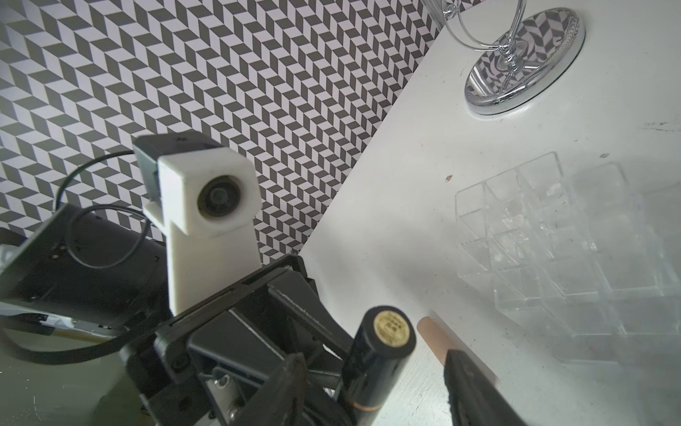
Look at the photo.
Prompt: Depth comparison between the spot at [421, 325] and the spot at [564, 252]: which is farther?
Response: spot at [421, 325]

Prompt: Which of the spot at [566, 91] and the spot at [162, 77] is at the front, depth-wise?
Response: spot at [566, 91]

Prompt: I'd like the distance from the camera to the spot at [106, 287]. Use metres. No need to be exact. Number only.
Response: 0.16

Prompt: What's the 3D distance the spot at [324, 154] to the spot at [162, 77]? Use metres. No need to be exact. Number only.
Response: 0.34

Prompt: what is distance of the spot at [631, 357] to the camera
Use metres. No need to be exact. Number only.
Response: 0.13

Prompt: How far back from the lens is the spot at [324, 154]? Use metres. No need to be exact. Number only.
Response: 0.64

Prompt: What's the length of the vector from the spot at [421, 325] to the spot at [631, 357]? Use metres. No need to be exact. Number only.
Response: 0.15

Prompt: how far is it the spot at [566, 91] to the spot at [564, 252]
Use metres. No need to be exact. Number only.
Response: 0.19

